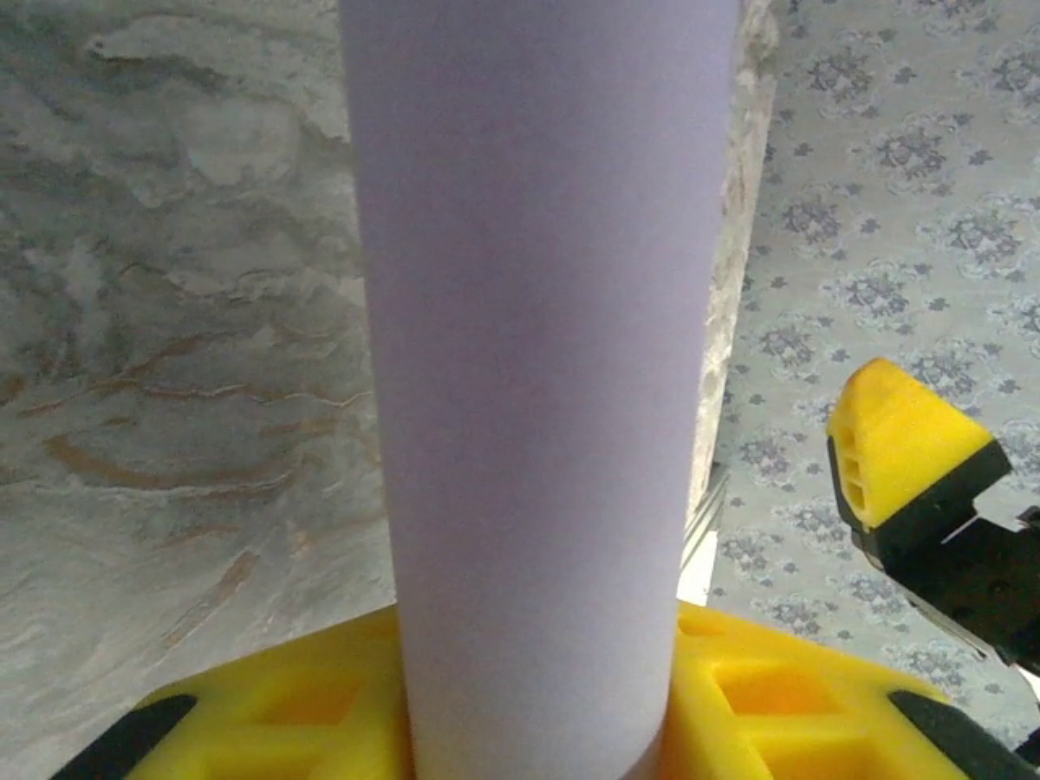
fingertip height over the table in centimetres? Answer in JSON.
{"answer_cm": 7.5}

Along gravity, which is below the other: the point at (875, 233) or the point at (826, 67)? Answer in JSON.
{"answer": "point at (826, 67)"}

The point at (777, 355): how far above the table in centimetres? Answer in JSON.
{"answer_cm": 2.4}

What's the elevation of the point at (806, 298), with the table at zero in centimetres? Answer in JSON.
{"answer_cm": 3.9}

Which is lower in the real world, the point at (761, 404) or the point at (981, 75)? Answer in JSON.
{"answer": "point at (761, 404)"}

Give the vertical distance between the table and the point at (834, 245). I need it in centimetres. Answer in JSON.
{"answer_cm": 5.3}

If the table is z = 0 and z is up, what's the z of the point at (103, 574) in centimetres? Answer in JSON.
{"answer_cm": 0.0}

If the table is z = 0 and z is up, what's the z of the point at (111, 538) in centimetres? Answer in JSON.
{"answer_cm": 0.0}

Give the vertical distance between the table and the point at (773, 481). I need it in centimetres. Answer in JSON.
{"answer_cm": 4.4}

